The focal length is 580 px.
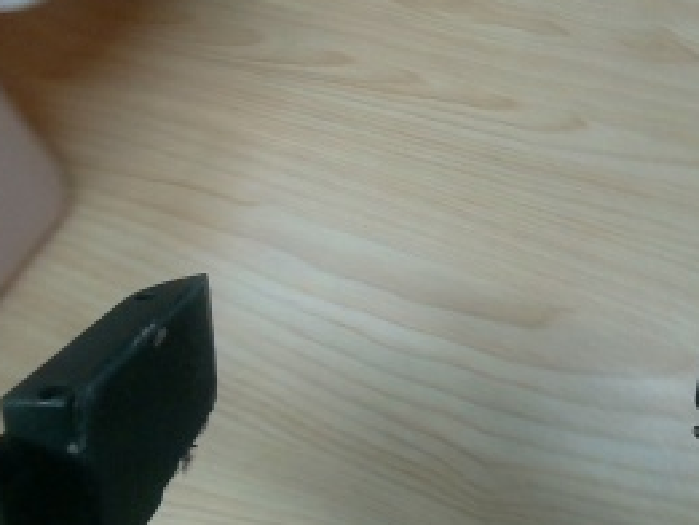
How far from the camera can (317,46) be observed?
30.1 centimetres

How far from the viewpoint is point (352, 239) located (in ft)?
0.79

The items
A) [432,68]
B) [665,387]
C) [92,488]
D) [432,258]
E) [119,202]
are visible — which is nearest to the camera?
[92,488]

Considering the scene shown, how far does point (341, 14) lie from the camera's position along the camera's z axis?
31.2 cm

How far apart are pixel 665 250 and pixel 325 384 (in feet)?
0.48

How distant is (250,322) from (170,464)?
0.15 m

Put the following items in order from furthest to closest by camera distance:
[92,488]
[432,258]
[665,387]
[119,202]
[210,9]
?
[210,9], [119,202], [432,258], [665,387], [92,488]

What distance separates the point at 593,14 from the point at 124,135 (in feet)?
0.80

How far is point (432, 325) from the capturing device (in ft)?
0.72

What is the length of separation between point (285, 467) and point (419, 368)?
58 mm

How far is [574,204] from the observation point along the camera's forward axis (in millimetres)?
242

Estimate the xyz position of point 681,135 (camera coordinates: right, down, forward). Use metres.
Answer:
(0.153, -0.059, 0.256)

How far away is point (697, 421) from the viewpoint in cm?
19.3

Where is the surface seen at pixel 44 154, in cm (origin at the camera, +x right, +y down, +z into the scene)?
(-12.2, -4.3, 24.5)

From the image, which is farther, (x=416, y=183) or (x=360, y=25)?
(x=360, y=25)

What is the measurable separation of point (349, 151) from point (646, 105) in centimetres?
14.3

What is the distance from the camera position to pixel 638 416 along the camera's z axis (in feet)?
0.64

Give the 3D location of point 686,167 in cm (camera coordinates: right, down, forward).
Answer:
(15.0, -4.2, 24.7)

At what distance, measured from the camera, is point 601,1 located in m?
0.30

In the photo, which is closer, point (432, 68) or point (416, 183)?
point (416, 183)

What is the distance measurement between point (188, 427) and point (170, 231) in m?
0.18

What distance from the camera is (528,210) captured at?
0.795ft

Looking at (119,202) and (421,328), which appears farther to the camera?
(119,202)
